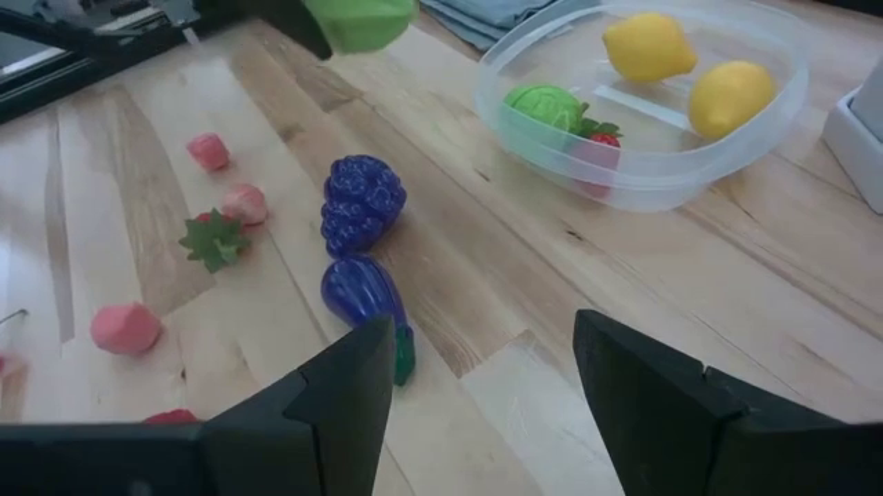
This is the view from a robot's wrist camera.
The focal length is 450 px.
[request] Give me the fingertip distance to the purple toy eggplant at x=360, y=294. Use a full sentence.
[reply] The purple toy eggplant at x=360, y=294 is located 5.0 in from the end effector's fingertips.
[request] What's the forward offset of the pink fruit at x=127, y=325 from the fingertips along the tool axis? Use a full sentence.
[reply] The along-axis distance from the fingertips to the pink fruit at x=127, y=325 works out to 4.8 in.
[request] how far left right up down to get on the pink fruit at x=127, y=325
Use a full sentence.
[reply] In the wrist camera view, aligning the jaws with the pink fruit at x=127, y=325 takes a move of 7.4 in left and 2.8 in down.
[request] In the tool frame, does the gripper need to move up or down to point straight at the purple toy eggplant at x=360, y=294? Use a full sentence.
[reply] In the gripper frame, pointing straight at the purple toy eggplant at x=360, y=294 requires the gripper to move down.
